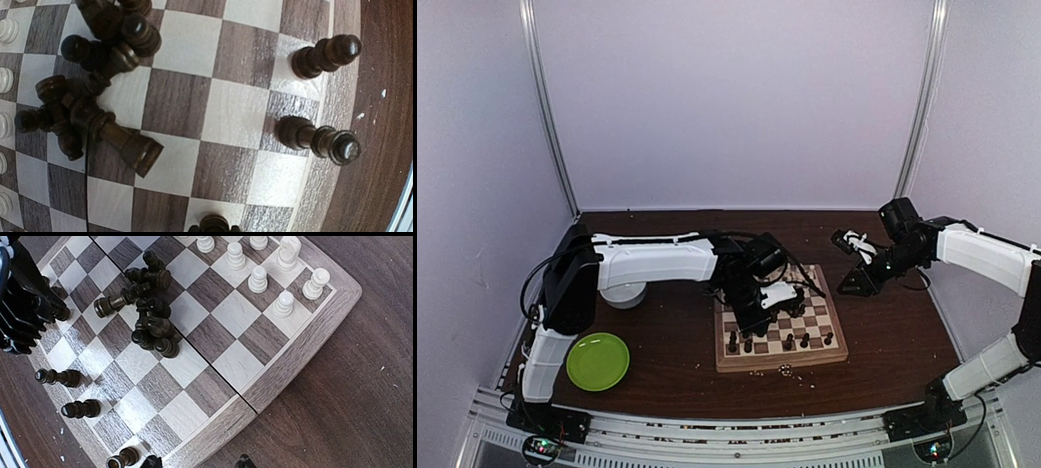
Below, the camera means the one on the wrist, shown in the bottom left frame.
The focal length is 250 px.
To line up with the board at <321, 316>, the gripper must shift right.
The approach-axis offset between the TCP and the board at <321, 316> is 4.4in.
